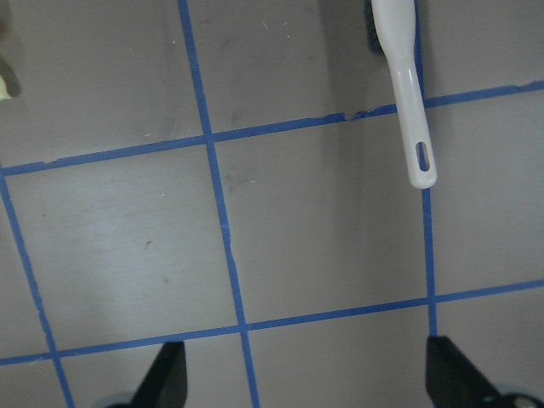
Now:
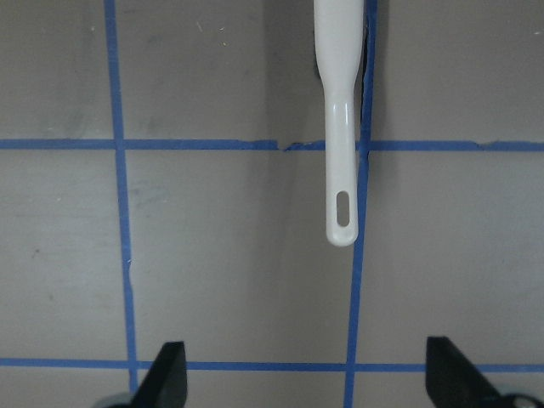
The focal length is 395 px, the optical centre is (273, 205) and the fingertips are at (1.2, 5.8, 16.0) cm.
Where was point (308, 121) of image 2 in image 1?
[368, 91]
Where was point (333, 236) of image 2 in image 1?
[417, 181]
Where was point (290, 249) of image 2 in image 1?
[366, 204]
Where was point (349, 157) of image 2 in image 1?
[420, 113]
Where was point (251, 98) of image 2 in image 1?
[317, 79]
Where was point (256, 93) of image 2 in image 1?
[321, 75]
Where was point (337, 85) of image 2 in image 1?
[399, 53]
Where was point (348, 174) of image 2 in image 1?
[421, 127]
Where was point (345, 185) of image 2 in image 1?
[421, 137]
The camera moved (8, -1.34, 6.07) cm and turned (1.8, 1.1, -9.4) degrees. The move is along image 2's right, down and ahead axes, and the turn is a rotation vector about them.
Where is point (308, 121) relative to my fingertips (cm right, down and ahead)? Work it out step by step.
Match in image 1: (368, 91)
Lens distortion: small
With the camera's turn undone = (368, 91) rotated by (-1.8, -1.1, 9.4) degrees = (375, 121)
Parallax in x = 375 − 308 = 67 px
Pixels from centre = 375 − 273 = 102 px
Depth = (focal length × move right − pixels from centre × move ahead) ÷ parallax = (395 × 8 − 102 × 6.07) ÷ 67 = (3160 − 619.14) ÷ 67 = 2540.86 ÷ 67 = 37.9 cm
Right of the camera = (x − centre x) × depth ÷ focal length = (308 − 273) × 37.9 ÷ 395 = 3.4 cm
Down from the camera = (y − centre y) × depth ÷ focal length = (121 − 205) × 37.9 ÷ 395 = -8.1 cm
Offset = (right, down, depth) − fingertips = (3.4, -8.1, 37.9) − (1.2, 5.8, 16.0) = (2.2, -13.9, 21.9) cm
Between the fingers? no
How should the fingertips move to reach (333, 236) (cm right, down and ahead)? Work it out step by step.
Match in image 1: (417, 181)
Lens distortion: small
With the camera's turn undone = (417, 181) rotated by (-1.8, -1.1, 9.4) degrees = (409, 217)
Parallax in x = 409 − 333 = 76 px
Pixels from centre = 409 − 273 = 136 px
Depth = (focal length × move right − pixels from centre × move ahead) ÷ parallax = (395 × 8 − 136 × 6.07) ÷ 76 = (3160 − 825.52) ÷ 76 = 2334.48 ÷ 76 = 30.7 cm
Right of the camera = (x − centre x) × depth ÷ focal length = (333 − 273) × 30.7 ÷ 395 = 4.7 cm
Down from the camera = (y − centre y) × depth ÷ focal length = (236 − 205) × 30.7 ÷ 395 = 2.4 cm
Offset = (right, down, depth) − fingertips = (4.7, 2.4, 30.7) − (1.2, 5.8, 16.0) = (3.5, -3.4, 14.7) cm
Between the fingers? no
